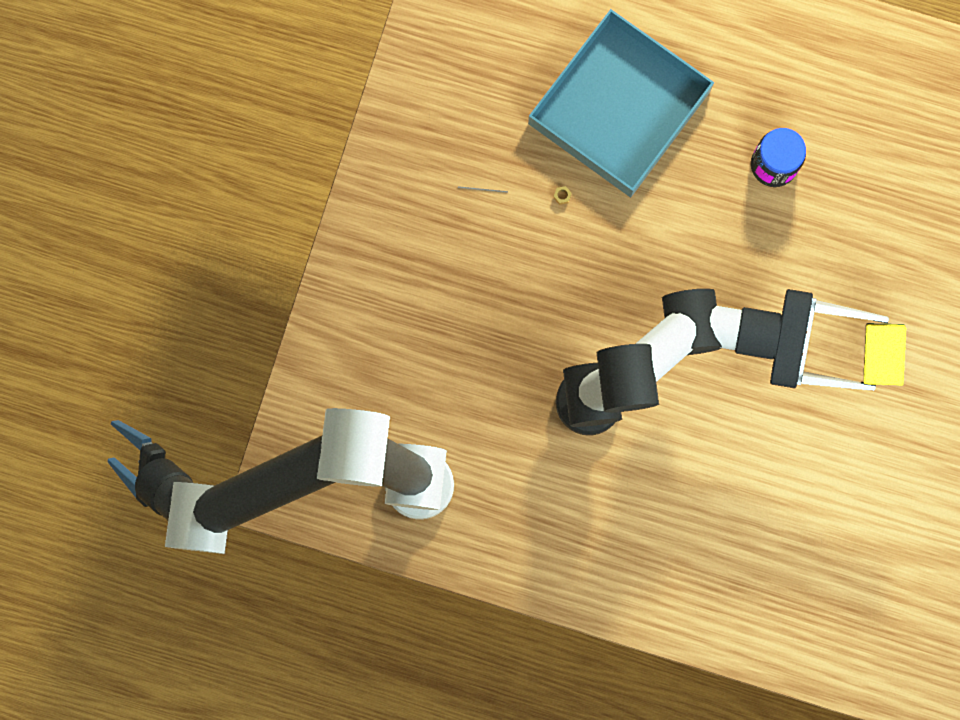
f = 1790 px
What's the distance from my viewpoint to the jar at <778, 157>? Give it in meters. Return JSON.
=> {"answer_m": 2.83}
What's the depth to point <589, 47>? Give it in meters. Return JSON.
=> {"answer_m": 2.96}
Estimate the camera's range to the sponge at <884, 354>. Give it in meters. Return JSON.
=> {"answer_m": 2.67}
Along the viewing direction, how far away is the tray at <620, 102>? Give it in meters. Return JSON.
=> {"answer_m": 2.94}
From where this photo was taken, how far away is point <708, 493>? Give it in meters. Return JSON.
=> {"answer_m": 2.85}
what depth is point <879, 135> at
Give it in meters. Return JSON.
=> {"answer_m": 2.94}
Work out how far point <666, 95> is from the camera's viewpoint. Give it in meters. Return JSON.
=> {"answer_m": 2.94}
